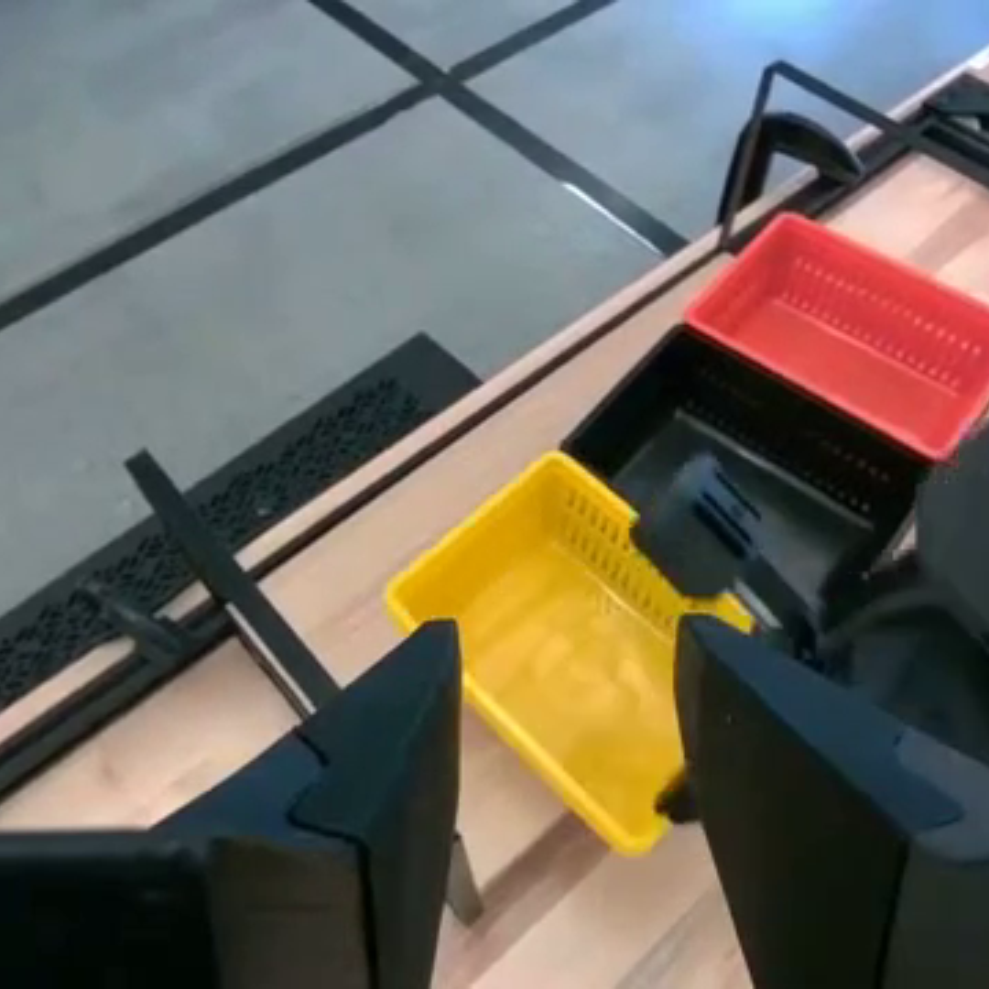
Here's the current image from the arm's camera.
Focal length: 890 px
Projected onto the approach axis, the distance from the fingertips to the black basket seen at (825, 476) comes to 36.9 centimetres.
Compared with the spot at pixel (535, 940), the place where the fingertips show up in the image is higher.
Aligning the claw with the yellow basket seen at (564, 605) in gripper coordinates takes 3.1 centimetres to the right and 15.7 centimetres down.
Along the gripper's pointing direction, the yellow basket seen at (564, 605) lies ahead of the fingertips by 32.9 centimetres.
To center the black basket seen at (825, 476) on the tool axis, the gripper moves 17.7 centimetres to the right and 9.8 centimetres down.
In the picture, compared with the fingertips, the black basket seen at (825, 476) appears higher.
